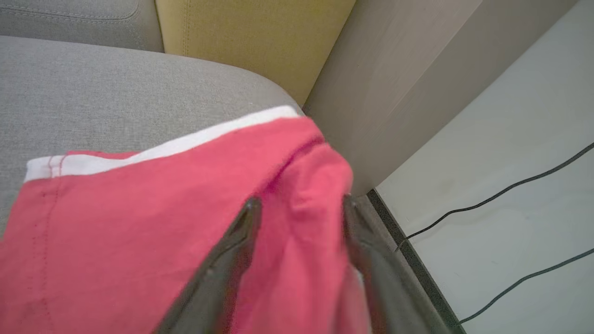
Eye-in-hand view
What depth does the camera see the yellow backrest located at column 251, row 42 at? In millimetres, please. 372 mm
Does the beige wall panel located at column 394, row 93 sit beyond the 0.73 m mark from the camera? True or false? False
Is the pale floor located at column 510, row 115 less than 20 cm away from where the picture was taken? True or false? False
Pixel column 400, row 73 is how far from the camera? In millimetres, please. 402 mm
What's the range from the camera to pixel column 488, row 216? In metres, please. 0.550 m
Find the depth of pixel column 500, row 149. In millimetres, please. 515 mm
